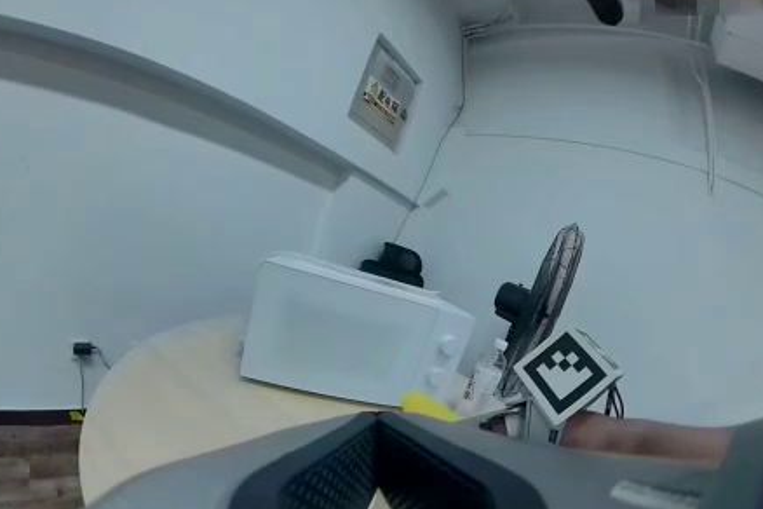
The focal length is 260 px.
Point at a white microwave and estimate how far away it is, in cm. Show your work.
Position in the image: (331, 330)
Edges: (250, 311), (460, 358)
Span in the image = √((460 - 250)² + (358 - 311)²) = 215 px
True span ≈ 45.2 cm
Depth = focal length · true span / span in the image = 260 · 45.2 / 215 = 54.7 cm
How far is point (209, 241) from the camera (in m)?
1.061
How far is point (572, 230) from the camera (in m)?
0.889
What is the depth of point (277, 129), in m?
1.068
